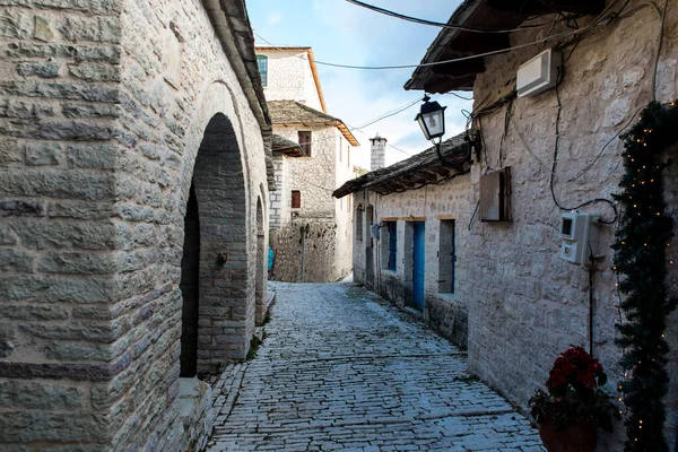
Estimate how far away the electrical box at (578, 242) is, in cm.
335.0
